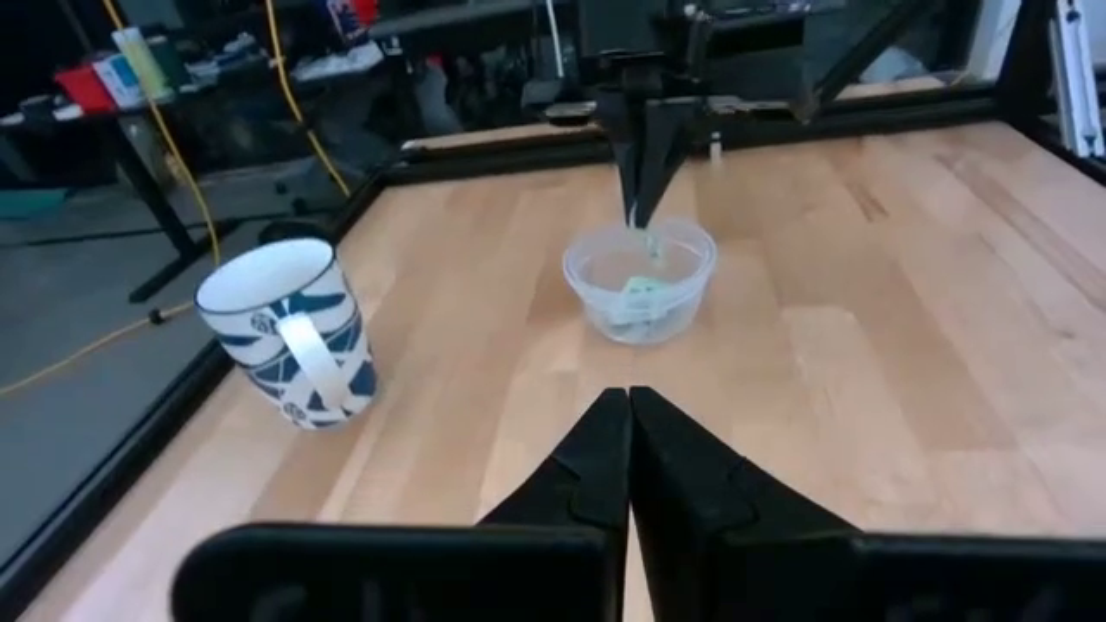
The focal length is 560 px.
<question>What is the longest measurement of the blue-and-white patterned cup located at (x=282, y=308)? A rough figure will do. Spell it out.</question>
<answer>Twelve centimetres</answer>
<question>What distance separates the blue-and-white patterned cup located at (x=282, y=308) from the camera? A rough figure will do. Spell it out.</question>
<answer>Thirty-one centimetres</answer>
